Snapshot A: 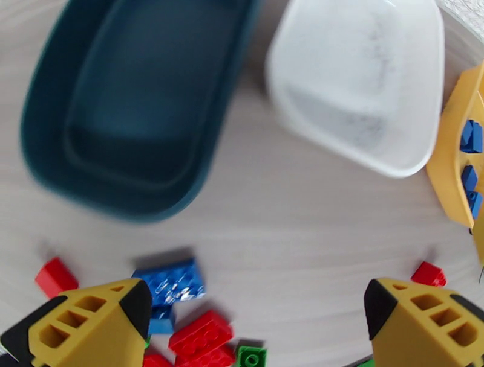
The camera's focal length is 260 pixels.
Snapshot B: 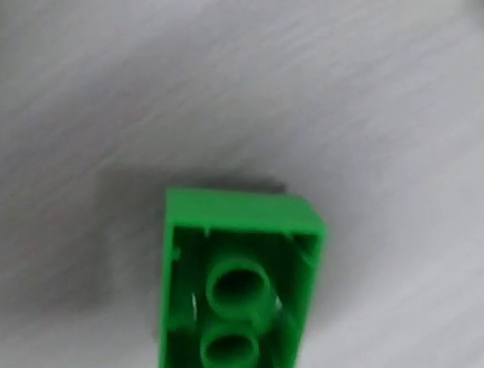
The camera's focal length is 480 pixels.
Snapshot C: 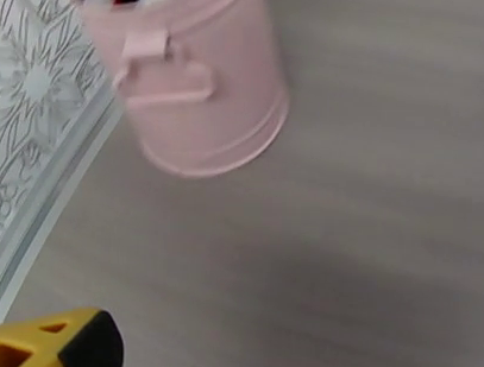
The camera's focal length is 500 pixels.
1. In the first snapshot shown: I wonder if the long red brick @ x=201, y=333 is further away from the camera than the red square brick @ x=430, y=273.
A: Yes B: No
B: No
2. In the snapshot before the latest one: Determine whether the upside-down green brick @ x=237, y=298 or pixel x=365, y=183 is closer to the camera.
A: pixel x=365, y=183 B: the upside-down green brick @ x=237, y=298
B: the upside-down green brick @ x=237, y=298
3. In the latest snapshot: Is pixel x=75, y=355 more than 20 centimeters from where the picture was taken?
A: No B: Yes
A: No
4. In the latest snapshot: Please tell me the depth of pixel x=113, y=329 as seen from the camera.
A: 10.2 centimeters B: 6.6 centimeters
A: 10.2 centimeters
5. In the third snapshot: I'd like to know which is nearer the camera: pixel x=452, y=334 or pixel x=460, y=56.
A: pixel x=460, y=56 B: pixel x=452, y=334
B: pixel x=452, y=334
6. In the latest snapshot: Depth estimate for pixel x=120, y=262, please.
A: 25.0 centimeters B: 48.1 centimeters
A: 25.0 centimeters
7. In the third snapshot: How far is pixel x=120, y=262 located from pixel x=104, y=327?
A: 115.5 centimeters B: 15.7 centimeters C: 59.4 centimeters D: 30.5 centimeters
B: 15.7 centimeters
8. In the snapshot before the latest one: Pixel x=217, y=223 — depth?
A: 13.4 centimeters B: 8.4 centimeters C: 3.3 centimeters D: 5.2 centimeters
B: 8.4 centimeters
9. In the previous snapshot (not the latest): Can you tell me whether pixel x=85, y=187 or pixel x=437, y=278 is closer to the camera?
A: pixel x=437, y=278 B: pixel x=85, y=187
B: pixel x=85, y=187
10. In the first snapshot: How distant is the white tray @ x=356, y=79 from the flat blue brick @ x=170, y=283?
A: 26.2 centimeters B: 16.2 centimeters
A: 26.2 centimeters
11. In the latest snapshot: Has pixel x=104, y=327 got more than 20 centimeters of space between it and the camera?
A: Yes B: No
B: No
